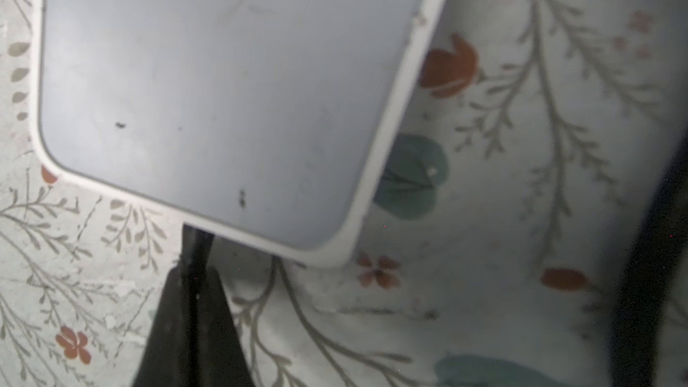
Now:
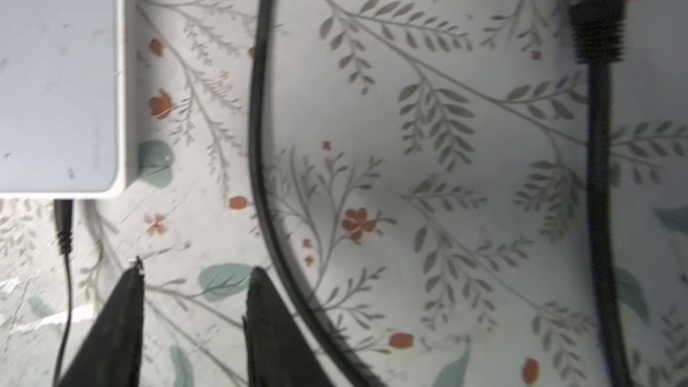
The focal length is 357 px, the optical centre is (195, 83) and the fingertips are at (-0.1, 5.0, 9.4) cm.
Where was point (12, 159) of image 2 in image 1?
[131, 136]
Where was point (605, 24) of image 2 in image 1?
out of view
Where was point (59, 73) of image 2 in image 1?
out of view
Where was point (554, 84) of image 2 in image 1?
out of view
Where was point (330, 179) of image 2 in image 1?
out of view
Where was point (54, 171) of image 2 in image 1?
[210, 183]
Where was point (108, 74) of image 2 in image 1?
[394, 16]
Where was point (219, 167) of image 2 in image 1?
[546, 212]
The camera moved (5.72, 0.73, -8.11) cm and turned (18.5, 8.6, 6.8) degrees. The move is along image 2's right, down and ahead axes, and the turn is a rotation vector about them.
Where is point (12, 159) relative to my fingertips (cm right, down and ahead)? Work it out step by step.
Same point in image 1: (131, 136)
Lens distortion: small
Corrected for the turn = (131, 136) rotated by (-18.5, -8.6, -6.8) degrees = (78, 282)
Disparity in y = 282 - 159 = 123 px
Pixels from centre = 282 - 83 = 199 px
Depth = (focal length × move down - pixels from centre × move ahead) / disparity = (357 × 0.73 - 199 × (-8.11)) / 123 = (260.61 - (-1613.89)) / 123 = 1874.5 / 123 = 15.2 cm
Right of the camera ≈ -7.7 cm
Down from the camera ≈ 3.0 cm
Offset = (right, down, depth) - fingertips = (-7.7, 3.0, 15.2) - (-0.1, 5.0, 9.4) = (-7.6, -2.0, 5.8) cm
Between the fingers? no
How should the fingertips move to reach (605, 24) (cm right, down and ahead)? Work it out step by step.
Same point in image 1: out of view, so can't triangulate
Depth ≈ 13.2 cm
Right of the camera = (x - centre x) × depth / focal length = (605 - 195) × 13.2 / 357 = 15.2 cm
Down from the camera = (y - centre y) × depth / focal length = (24 - 83) × 13.2 / 357 = -2.2 cm
Offset = (right, down, depth) - fingertips = (15.2, -2.2, 13.2) - (-0.1, 5.0, 9.4) = (15.3, -7.2, 3.8) cm
Between the fingers? no
